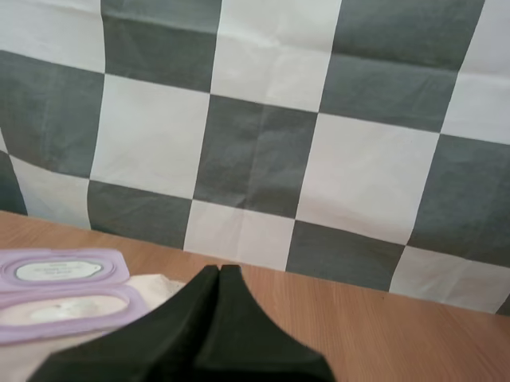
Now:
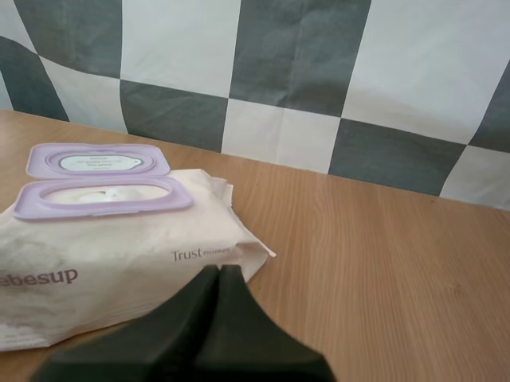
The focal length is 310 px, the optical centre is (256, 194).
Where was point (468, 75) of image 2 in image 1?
[398, 187]
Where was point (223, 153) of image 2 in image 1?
[185, 250]
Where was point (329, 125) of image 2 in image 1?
[285, 225]
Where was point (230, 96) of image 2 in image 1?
[194, 198]
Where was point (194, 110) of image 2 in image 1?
[159, 209]
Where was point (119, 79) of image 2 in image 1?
[88, 180]
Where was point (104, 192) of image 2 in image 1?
[59, 306]
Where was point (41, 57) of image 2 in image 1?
[10, 156]
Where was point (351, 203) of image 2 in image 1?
[306, 301]
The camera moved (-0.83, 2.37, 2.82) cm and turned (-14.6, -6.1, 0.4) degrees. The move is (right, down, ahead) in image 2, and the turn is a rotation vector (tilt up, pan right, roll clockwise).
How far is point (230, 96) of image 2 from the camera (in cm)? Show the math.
Match in image 1: (194, 198)
Lens distortion: small
Without the rotation = (194, 198) rotated by (14.6, 6.1, -0.4) degrees = (226, 118)
Shift in y = 118 − 96 = 22 px
Pixels from centre = 118 − 194 = -76 px
Depth = (focal length × move down − pixels from centre × move ahead) ÷ shift = (310 × 2.37 − (-76) × 2.82) ÷ 22 = (734.7 − (-214.32)) ÷ 22 = 949.02 ÷ 22 = 43.1 cm
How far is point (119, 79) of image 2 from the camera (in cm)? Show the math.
Match in image 1: (88, 180)
Lens distortion: small
Without the rotation = (88, 180) rotated by (14.6, 6.1, -0.4) degrees = (122, 102)
Shift in y = 102 − 79 = 23 px
Pixels from centre = 102 − 194 = -92 px
Depth = (focal length × move down − pixels from centre × move ahead) ÷ shift = (310 × 2.37 − (-92) × 2.82) ÷ 23 = (734.7 − (-259.44)) ÷ 23 = 994.14 ÷ 23 = 43.2 cm
